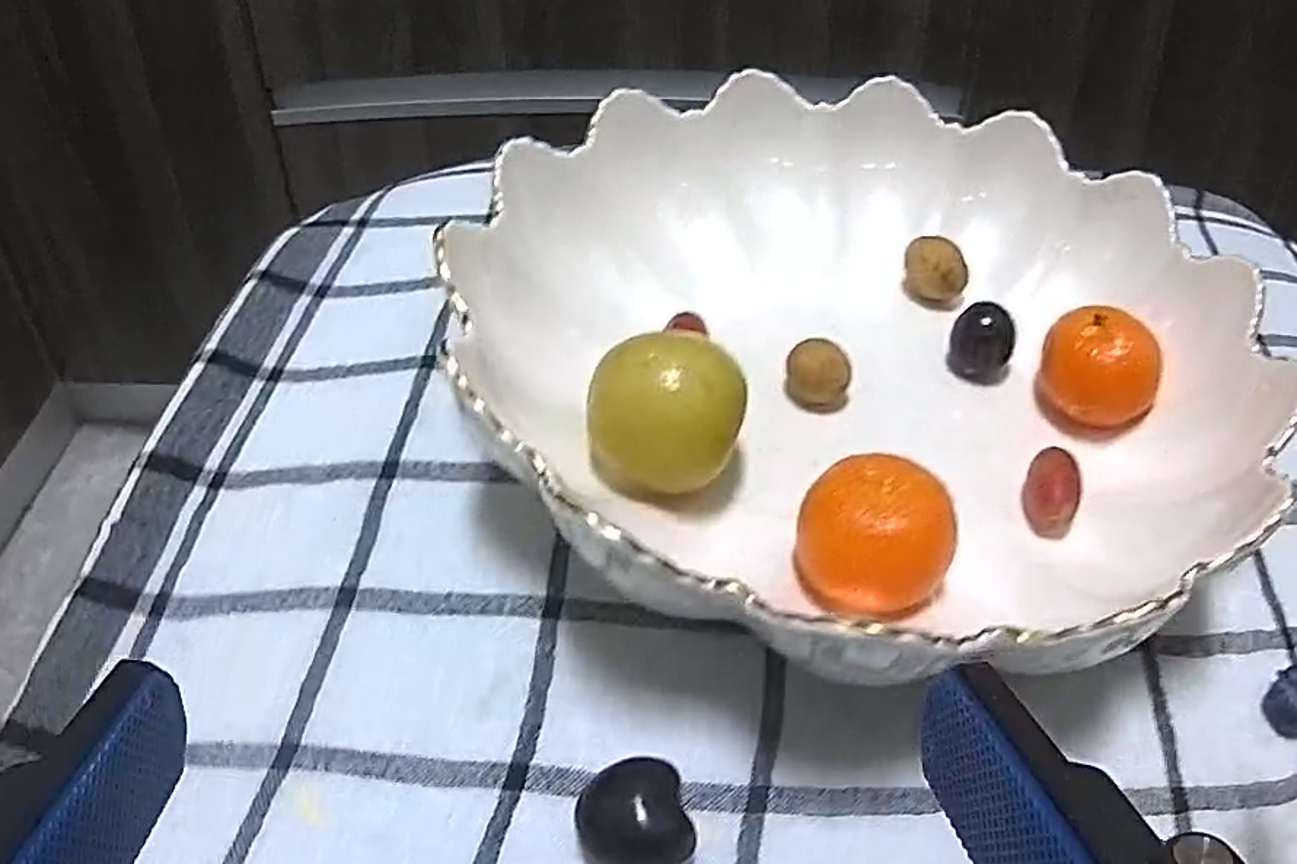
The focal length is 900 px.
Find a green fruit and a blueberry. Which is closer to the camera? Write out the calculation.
Green fruit: at (665, 411), depth: about 24.5 cm
Blueberry: at (1296, 700), depth: about 18.5 cm
Compare the depths: 18.5 < 24.5
Closer: blueberry
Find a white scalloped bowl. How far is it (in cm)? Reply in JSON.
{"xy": [1210, 414], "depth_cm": 24.0}
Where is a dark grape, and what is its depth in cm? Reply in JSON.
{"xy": [980, 340], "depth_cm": 29.4}
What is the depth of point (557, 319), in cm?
30.8
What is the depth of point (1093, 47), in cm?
58.6
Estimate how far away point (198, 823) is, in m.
0.201
